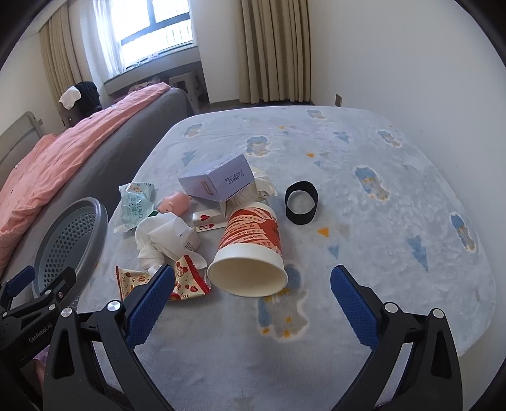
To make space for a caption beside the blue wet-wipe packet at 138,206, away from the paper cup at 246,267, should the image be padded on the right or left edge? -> Left.
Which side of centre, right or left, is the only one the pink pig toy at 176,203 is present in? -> Left.
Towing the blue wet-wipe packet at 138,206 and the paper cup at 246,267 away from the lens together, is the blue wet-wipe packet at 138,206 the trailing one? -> No.
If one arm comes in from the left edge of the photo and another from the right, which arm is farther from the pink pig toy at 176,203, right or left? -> Right.
